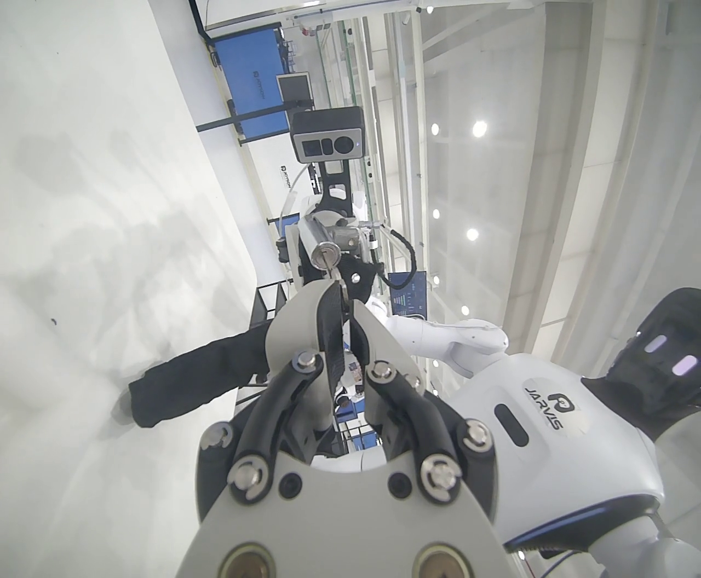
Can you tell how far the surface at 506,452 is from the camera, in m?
Approx. 0.37 m

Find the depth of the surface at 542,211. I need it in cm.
Approx. 378 cm

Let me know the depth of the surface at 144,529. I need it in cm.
Approx. 17 cm

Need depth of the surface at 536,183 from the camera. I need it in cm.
Approx. 370 cm

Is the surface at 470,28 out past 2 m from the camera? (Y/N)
Y

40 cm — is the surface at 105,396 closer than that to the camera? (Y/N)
Y

